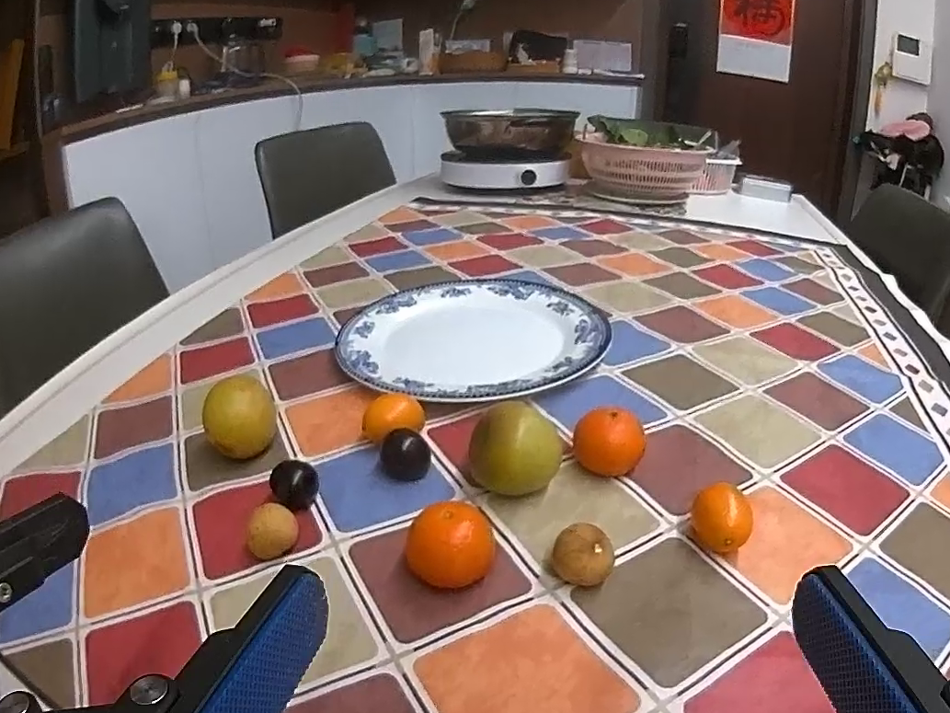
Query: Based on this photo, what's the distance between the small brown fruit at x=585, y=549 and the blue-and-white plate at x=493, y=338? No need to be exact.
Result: 26 centimeters
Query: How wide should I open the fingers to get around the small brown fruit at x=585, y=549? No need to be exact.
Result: 3 centimeters
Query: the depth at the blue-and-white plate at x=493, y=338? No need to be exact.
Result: 46 centimeters
